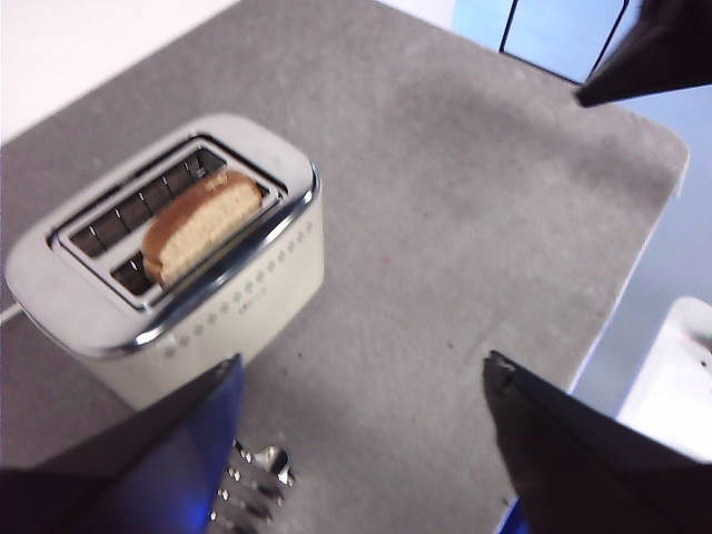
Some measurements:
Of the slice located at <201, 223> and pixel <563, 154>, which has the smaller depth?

The nearer one is the slice located at <201, 223>.

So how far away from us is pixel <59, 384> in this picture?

Roughly 52.6 cm from the viewpoint.

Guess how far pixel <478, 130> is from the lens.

75.6 cm.

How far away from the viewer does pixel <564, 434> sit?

Somewhere near 9.0 cm.

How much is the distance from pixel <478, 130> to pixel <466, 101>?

Close to 6.5 cm.

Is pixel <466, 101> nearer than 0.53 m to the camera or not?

no

